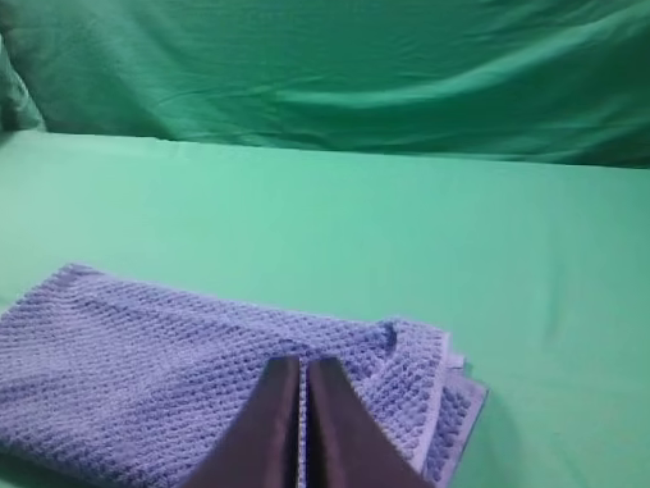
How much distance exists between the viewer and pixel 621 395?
53.5 cm

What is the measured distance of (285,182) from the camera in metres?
0.891

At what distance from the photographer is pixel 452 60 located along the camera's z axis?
90.1 centimetres

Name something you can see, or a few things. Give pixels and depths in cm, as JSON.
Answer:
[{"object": "towel", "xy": [402, 378], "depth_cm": 48.7}]

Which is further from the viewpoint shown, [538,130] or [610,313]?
[538,130]

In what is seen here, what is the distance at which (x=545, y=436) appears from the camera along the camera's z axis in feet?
1.655

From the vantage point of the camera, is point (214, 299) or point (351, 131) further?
point (351, 131)

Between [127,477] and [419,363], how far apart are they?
0.191 m

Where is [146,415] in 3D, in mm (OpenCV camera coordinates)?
(-116, 112, 501)

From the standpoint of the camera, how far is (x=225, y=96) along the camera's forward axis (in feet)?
3.450

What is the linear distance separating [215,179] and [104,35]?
32.3 centimetres

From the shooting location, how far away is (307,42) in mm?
965

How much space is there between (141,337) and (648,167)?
59.1 cm

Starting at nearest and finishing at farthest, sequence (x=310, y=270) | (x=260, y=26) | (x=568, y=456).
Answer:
(x=568, y=456) → (x=310, y=270) → (x=260, y=26)

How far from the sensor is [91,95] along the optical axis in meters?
1.144

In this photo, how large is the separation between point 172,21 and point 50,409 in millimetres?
650

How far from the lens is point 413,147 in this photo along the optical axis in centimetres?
97.1

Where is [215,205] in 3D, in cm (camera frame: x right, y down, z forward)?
(-12.1, -4.3, 85.7)
